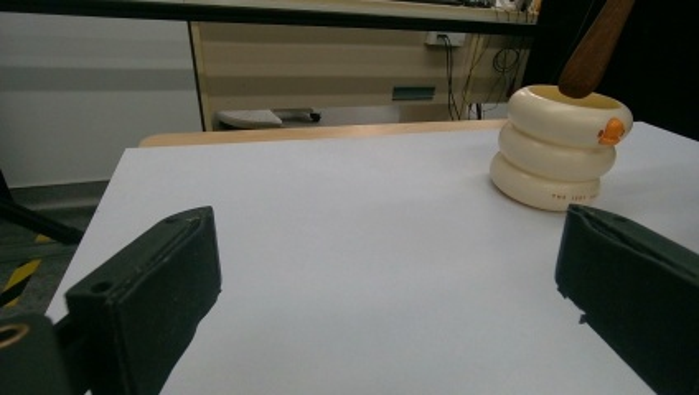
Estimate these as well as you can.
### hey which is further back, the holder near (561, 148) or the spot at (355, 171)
It's the spot at (355, 171).

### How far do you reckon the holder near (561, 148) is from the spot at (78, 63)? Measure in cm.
My estimate is 138.9 cm.

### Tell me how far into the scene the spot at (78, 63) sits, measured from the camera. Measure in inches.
44.6 in or so.

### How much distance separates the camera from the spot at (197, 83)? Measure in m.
Its depth is about 1.283 m.

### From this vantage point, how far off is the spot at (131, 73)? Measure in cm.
Roughly 119.3 cm.

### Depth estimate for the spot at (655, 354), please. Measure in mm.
Somewhere near 67 mm.

